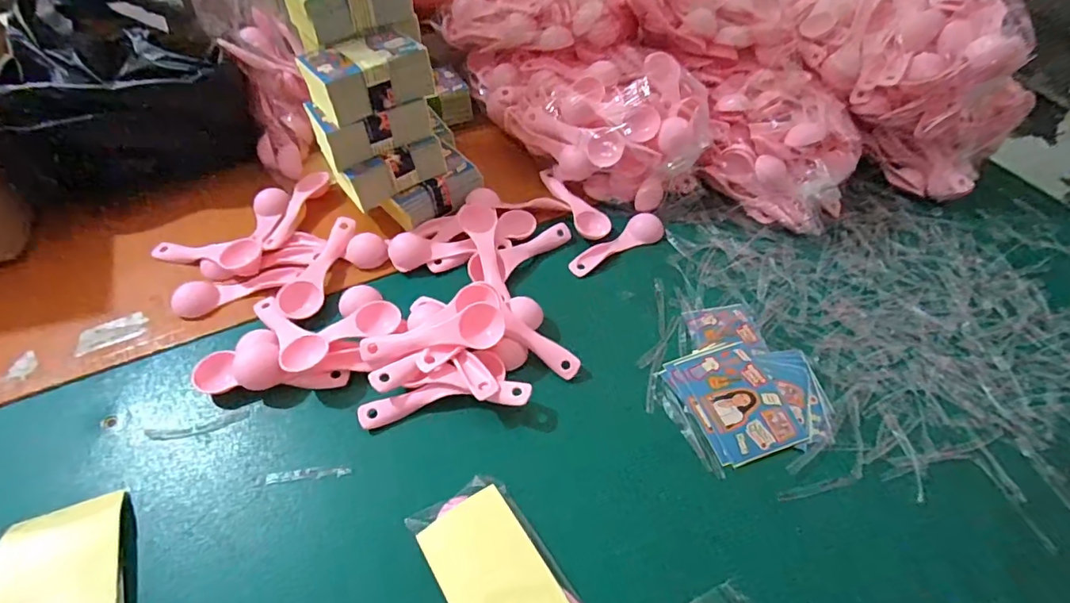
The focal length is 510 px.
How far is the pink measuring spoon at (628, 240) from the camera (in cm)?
51.0
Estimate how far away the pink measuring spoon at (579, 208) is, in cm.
53.4
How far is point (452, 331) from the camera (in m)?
0.388
